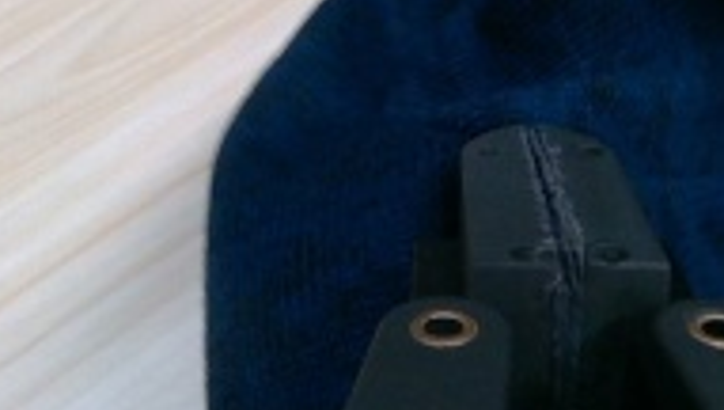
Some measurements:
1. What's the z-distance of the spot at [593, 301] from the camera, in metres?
0.082 m.
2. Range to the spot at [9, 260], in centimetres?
21.2 cm.
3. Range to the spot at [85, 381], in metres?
0.197 m.
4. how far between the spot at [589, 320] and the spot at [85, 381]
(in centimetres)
14.5 cm.
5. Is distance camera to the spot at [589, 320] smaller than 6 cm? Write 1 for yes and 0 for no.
0
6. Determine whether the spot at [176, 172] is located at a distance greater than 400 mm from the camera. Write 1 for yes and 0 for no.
0
